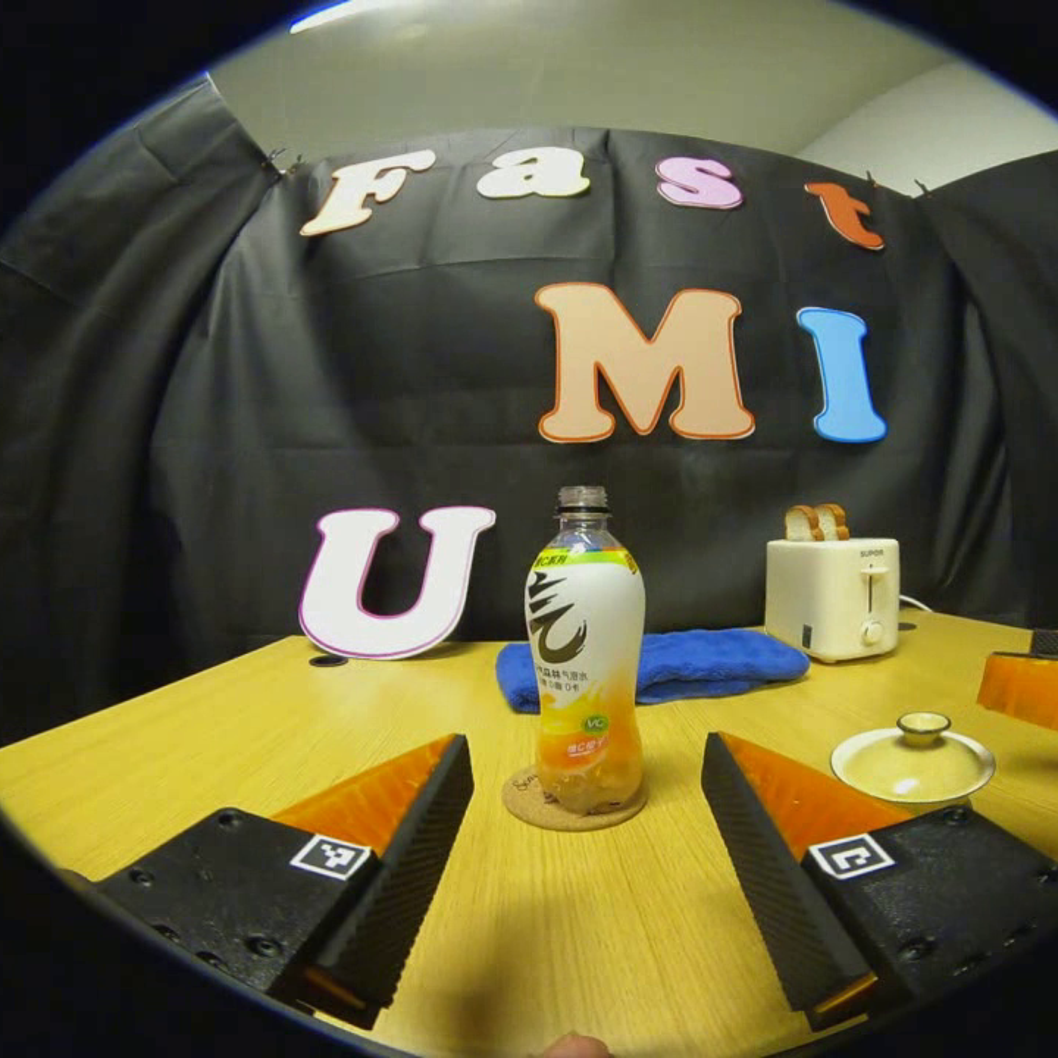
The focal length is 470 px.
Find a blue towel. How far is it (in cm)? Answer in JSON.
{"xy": [704, 663], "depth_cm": 43.7}
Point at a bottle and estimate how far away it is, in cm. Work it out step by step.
Location: (587, 578)
Edge pixels: (532, 650), (639, 650)
Span in the image = 639 - 532 = 107 px
Physical span: about 5.3 cm
Depth = focal length * physical span / span in the image = 470 * 5.3 / 107 = 23.3 cm
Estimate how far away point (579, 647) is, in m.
0.21
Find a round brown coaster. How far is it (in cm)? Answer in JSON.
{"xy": [522, 795], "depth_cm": 24.9}
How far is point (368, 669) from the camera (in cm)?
51.1
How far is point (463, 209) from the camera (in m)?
0.71
